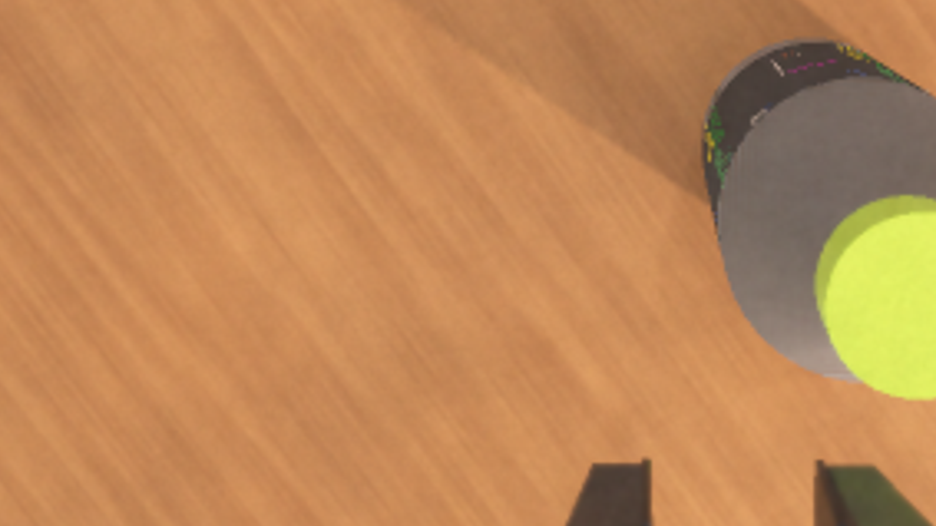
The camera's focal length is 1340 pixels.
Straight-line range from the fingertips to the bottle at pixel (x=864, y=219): 0.09m.
